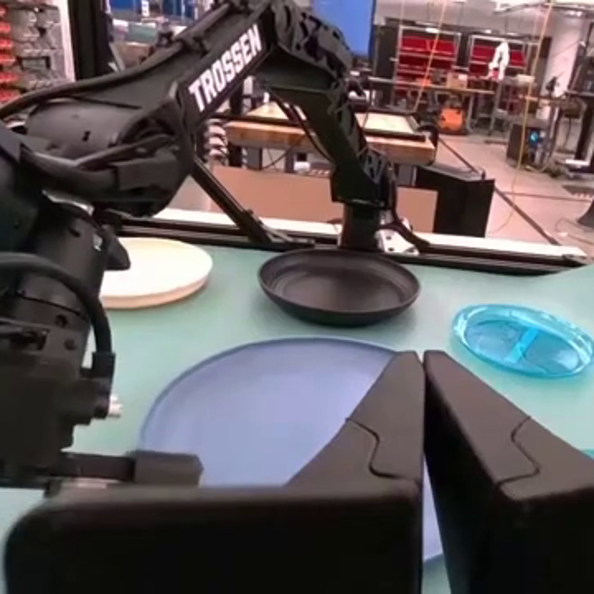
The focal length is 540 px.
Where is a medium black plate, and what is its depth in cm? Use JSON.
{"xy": [339, 287], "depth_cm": 66.8}
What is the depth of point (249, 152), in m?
1.997
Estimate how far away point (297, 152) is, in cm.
198.7
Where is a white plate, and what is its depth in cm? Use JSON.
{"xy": [165, 274], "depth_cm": 63.7}
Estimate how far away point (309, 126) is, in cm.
57.2
